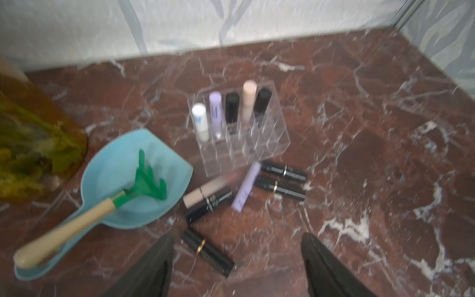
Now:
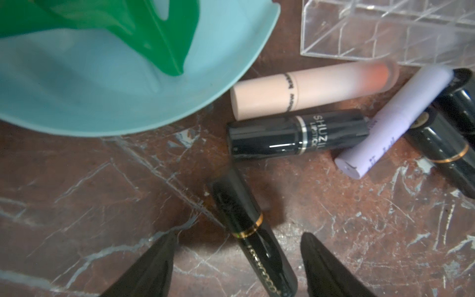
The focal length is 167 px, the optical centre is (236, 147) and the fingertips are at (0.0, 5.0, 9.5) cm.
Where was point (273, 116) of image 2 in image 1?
[199, 202]
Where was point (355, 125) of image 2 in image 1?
[227, 193]
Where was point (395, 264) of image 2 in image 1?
[290, 251]
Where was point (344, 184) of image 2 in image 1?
[242, 217]
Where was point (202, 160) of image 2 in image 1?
[178, 227]
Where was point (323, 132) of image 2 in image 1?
[215, 200]
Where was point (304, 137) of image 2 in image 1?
[209, 205]
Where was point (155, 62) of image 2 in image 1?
[157, 198]
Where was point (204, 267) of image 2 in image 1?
[187, 280]
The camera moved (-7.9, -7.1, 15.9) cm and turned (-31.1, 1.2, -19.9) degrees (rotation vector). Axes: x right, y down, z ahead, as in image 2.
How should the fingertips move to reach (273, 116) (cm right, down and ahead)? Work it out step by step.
Same point in image 1: (199, 202)
Lens distortion: small
Corrected for the turn = (199, 202) rotated by (31.1, -1.2, 19.9) degrees = (195, 94)
Parallax in x = 195 - 273 = -78 px
Pixels from centre = 195 - 236 = -41 px
Depth = (focal length * move right - pixels from centre * move ahead) / parallax = (167 * (-7.9) - (-41) * 15.9) / (-78) = (-1319.3 - (-651.9)) / (-78) = -667.4 / (-78) = 8.6 cm
Right of the camera = (x - centre x) * depth / focal length = (273 - 236) * 8.6 / 167 = 1.9 cm
Down from the camera = (y - centre y) * depth / focal length = (116 - 147) * 8.6 / 167 = -1.6 cm
From the fingertips = (right, down, depth) - fingertips = (1.9, -1.6, 8.6) - (0.0, 5.0, 9.5) = (1.9, -6.6, -0.9) cm
Between the fingers? no
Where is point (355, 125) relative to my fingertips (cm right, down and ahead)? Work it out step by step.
Same point in image 1: (227, 193)
Lens distortion: small
Corrected for the turn = (227, 193) rotated by (31.1, -1.2, 19.9) degrees = (224, 95)
Parallax in x = 224 - 355 = -131 px
Pixels from centre = 224 - 236 = -12 px
Depth = (focal length * move right - pixels from centre * move ahead) / parallax = (167 * (-7.9) - (-12) * 15.9) / (-131) = (-1319.3 - (-190.8)) / (-131) = -1128.5 / (-131) = 8.6 cm
Right of the camera = (x - centre x) * depth / focal length = (355 - 236) * 8.6 / 167 = 6.1 cm
Down from the camera = (y - centre y) * depth / focal length = (125 - 147) * 8.6 / 167 = -1.1 cm
From the fingertips = (right, down, depth) - fingertips = (6.1, -1.1, 8.6) - (0.0, 5.0, 9.5) = (6.1, -6.1, -0.9) cm
Between the fingers? no
